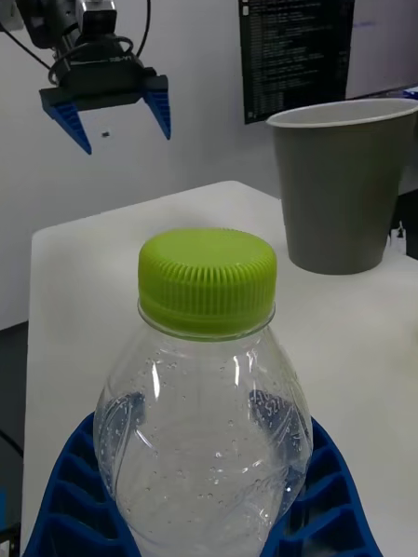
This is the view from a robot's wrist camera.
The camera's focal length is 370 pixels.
How much is the distance from the point at (20,3) to the point at (361,422) (m)?
Answer:
0.696 m.
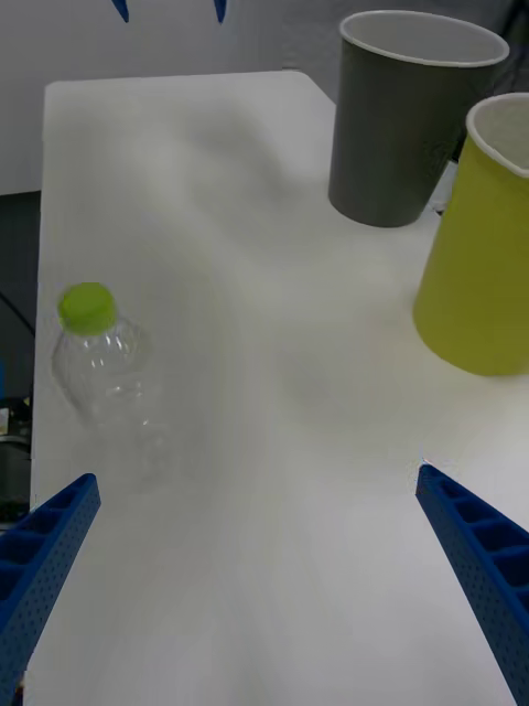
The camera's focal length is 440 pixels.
How much is the distance from the point at (158,575) to the point at (382,595) (m)?
Answer:
0.179 m.
